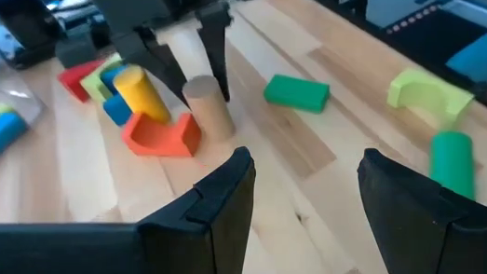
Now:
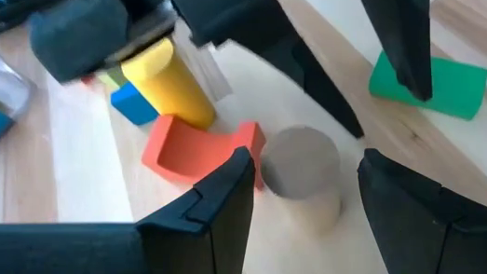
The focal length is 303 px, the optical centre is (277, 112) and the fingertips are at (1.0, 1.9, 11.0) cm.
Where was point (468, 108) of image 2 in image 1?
[317, 106]
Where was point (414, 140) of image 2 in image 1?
[287, 125]
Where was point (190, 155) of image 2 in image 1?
[151, 136]
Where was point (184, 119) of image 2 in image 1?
[149, 116]
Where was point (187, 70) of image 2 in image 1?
[152, 85]
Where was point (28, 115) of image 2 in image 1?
[39, 124]
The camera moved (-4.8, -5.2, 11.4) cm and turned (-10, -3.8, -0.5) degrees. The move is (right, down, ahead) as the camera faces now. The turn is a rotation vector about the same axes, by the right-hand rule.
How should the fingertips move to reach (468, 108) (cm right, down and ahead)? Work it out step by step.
Match in image 1: (317, 106)
Lens distortion: small
With the camera's turn undone = (317, 106) rotated by (10, 3.8, 0.5) degrees = (339, 52)
Shift in x = 339 - 468 = -129 px
Pixels from centre = 339 - 277 = 62 px
Depth = (focal length * move right - pixels from centre * move ahead) / shift = (303 * (-4.8) - 62 * 11.4) / (-129) = (-1454.4 - 706.8) / (-129) = -2161.2 / (-129) = 16.8 cm
Right of the camera: about 10.8 cm
Down from the camera: about -0.2 cm
Offset = (right, down, depth) - fingertips = (10.8, -0.2, 16.8) - (1.0, 1.9, 11.0) = (9.8, -2.1, 5.8) cm
Would closing now pinch that exact spot? no
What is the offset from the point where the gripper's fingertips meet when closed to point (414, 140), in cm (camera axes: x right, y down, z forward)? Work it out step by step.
Match in image 1: (287, 125)
Lens distortion: small
With the camera's turn undone = (287, 125) rotated by (10, 3.8, 0.5) degrees = (308, 72)
Shift in x = 308 - 414 = -106 px
Pixels from centre = 308 - 277 = 31 px
Depth = (focal length * move right - pixels from centre * move ahead) / shift = (303 * (-4.8) - 31 * 11.4) / (-106) = (-1454.4 - 353.4) / (-106) = -1807.8 / (-106) = 17.1 cm
Right of the camera = (x - centre x) * depth / focal length = (414 - 277) * 17.1 / 303 = 7.7 cm
Down from the camera = (y - centre y) * depth / focal length = (140 - 112) * 17.1 / 303 = 1.6 cm
Offset = (right, down, depth) - fingertips = (7.7, 1.6, 17.1) - (1.0, 1.9, 11.0) = (6.7, -0.3, 6.1) cm
Would closing now pinch that exact spot? no
